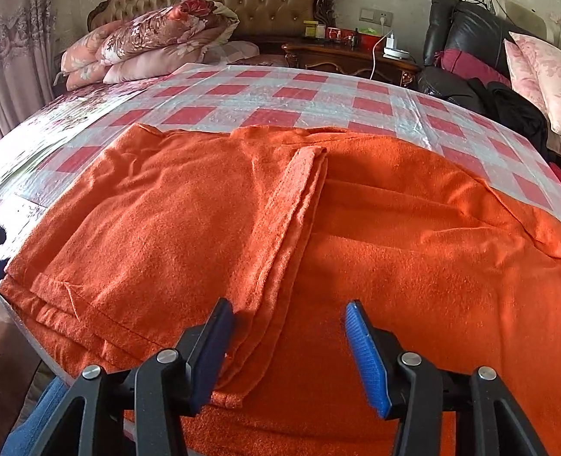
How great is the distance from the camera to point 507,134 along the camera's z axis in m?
0.345

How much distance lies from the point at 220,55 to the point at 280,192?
1.228m

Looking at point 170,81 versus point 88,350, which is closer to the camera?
point 88,350

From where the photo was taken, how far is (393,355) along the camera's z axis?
0.074m

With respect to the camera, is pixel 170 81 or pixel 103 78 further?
pixel 103 78

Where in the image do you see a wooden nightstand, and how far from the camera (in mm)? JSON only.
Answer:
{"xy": [352, 58], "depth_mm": 880}

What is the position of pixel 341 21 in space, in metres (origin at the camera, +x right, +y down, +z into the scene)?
(0.308, -1.108, 1.088)

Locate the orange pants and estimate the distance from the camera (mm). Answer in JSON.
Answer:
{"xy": [330, 232], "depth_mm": 153}

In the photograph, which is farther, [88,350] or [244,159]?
[244,159]

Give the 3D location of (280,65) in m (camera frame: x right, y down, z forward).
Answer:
(-0.007, -0.724, 1.037)

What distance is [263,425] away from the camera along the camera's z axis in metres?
0.082

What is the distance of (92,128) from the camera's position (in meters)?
0.329

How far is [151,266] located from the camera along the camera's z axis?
5.37 inches

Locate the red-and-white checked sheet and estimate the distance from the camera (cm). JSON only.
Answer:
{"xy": [287, 98], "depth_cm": 34.2}

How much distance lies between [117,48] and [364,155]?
1.390m

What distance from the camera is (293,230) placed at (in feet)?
0.481

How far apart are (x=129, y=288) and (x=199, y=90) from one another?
38.2 cm

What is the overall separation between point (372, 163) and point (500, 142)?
12.84 inches

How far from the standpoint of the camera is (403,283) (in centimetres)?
12.3

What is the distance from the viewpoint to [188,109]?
32.8cm
